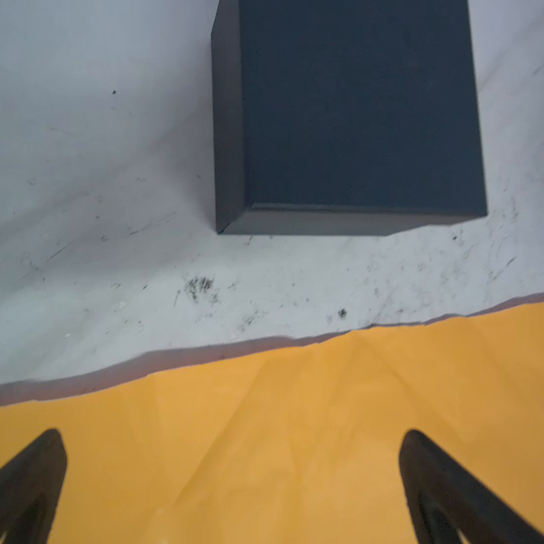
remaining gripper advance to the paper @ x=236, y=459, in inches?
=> Approx. 2.7 inches.
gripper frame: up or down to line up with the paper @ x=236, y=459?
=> Down.
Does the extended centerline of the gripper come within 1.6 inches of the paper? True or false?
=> false
